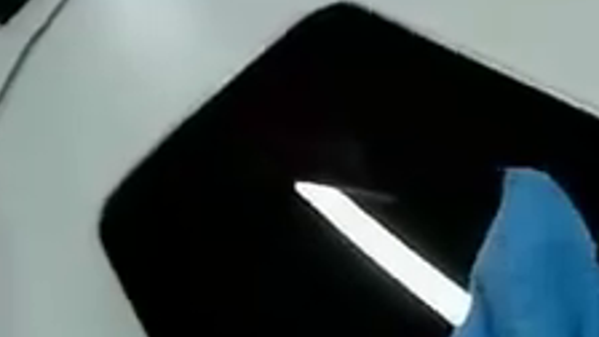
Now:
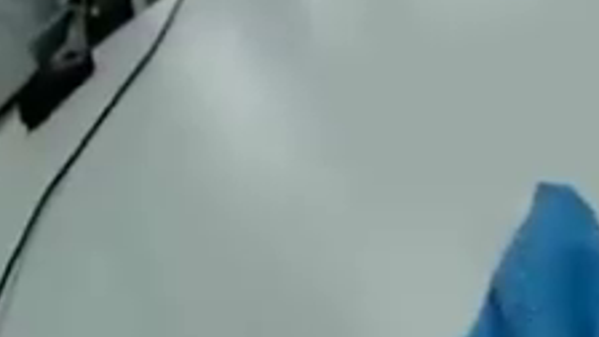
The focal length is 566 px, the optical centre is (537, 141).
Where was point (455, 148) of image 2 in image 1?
out of view
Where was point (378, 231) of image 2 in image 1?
[257, 0]
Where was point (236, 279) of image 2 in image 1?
[169, 44]
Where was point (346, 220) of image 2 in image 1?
[239, 0]
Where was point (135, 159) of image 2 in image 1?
[97, 11]
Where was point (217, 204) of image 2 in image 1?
[158, 14]
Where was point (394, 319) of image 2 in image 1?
[258, 35]
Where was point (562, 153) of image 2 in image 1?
out of view
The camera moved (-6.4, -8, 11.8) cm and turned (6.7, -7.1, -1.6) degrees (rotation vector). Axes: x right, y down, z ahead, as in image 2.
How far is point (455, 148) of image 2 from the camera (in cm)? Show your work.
Same point in image 1: out of view, so can't triangulate
Estimated depth ≈ 21.7 cm
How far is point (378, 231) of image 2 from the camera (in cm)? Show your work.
Same point in image 1: (257, 0)
Lens distortion: too large to triangulate
Estimated depth ≈ 19.3 cm
